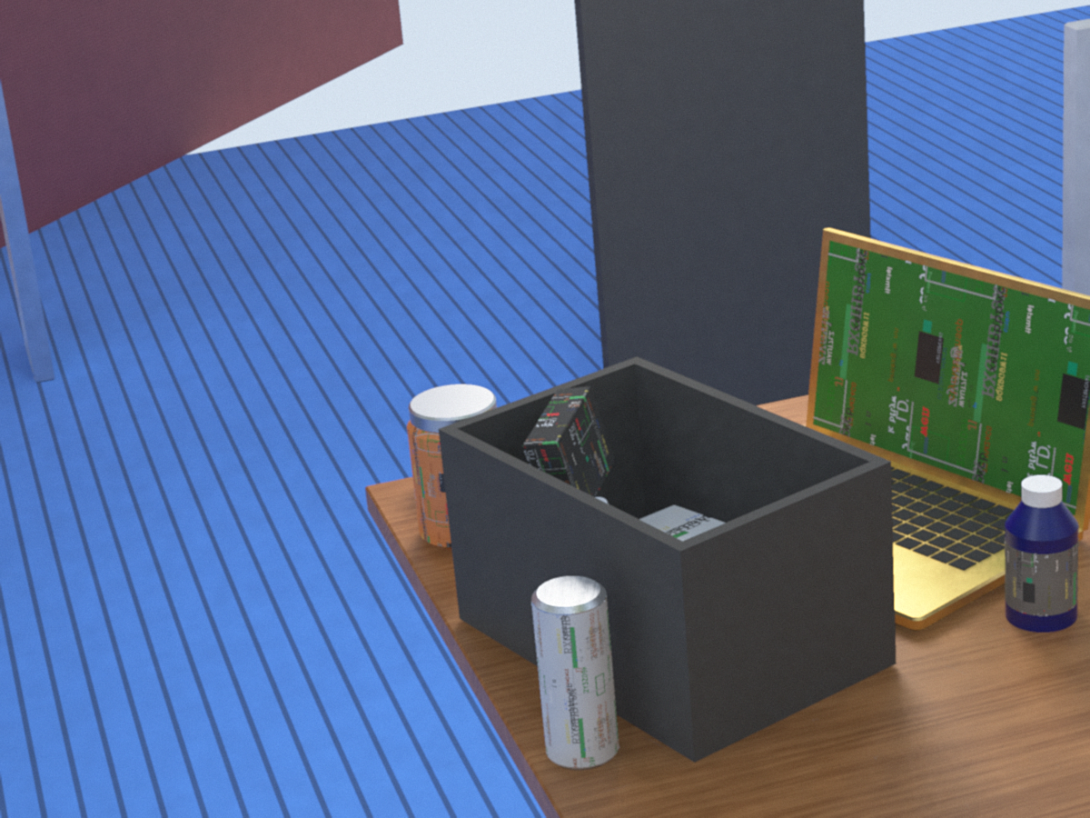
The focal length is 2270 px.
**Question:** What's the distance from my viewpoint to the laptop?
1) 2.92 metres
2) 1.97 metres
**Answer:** 2)

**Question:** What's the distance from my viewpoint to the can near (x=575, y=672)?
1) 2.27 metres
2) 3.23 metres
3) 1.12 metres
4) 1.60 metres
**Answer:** 4)

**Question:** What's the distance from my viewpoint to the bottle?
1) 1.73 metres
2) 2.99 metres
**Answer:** 1)

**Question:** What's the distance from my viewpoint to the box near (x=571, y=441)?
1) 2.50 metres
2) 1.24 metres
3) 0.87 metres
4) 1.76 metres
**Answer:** 4)

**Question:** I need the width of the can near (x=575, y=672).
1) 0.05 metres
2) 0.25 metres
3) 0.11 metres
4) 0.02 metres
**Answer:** 1)

